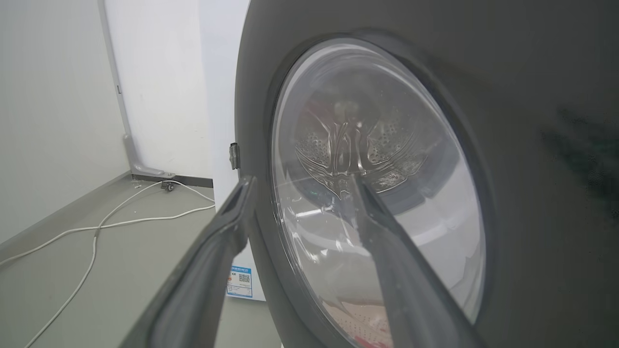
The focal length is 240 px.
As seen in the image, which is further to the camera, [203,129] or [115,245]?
[203,129]

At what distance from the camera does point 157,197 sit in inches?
43.01

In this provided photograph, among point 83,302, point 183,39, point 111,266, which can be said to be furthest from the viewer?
point 183,39

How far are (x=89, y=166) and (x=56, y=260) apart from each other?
0.38 metres

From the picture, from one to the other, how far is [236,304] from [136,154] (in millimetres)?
921

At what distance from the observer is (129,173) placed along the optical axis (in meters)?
1.16

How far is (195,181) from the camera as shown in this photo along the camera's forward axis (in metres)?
1.19

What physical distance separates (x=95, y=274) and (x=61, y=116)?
564 millimetres

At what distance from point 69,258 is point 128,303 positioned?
32.7 centimetres

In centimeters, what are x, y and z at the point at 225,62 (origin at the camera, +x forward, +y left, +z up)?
(39.3, 13.5, 17.4)

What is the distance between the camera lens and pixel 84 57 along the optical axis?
86.0 cm

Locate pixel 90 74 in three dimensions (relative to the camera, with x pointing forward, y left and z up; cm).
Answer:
(88.8, 83.6, 36.0)

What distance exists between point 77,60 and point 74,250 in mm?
679

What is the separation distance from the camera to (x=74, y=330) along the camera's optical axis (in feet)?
1.82

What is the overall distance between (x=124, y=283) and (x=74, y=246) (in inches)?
11.87

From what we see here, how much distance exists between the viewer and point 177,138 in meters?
1.10

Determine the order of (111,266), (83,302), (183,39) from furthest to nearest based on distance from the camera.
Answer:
(183,39) > (111,266) > (83,302)

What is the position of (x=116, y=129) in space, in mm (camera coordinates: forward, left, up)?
(1043, 848, 170)

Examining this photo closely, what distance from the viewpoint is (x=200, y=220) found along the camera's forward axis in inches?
38.14

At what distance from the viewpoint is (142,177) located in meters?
1.19

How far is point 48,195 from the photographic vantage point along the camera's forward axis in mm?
797

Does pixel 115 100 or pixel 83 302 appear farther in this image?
pixel 115 100

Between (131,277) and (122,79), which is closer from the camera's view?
(131,277)
